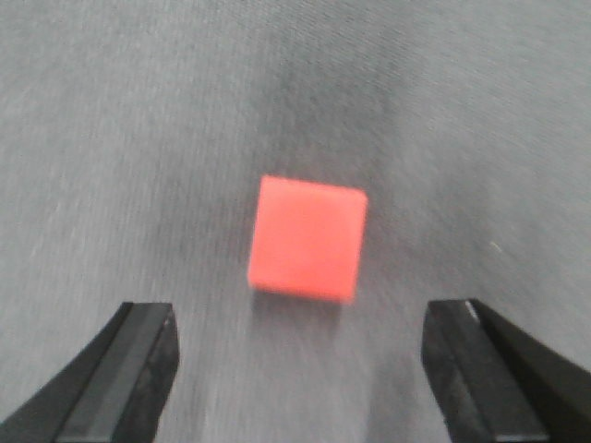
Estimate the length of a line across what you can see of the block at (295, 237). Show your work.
True size ≈ 3.5 cm
Endpoints: (254, 231), (361, 247)
Apparent size = sqrt((361 - 254)^2 + (247 - 231)^2) = 108 px
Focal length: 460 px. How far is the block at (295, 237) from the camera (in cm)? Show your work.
Depth = focal length * true size / apparent size = 460 * 3.5 / 108 = 14.9 cm
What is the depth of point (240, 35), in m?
0.180
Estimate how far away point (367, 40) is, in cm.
18.0
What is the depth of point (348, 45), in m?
0.180
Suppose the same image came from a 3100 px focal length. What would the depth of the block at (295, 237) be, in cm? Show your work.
Depth = focal length * true size / apparent size = 3100 * 3.5 / 108 = 100.5 cm
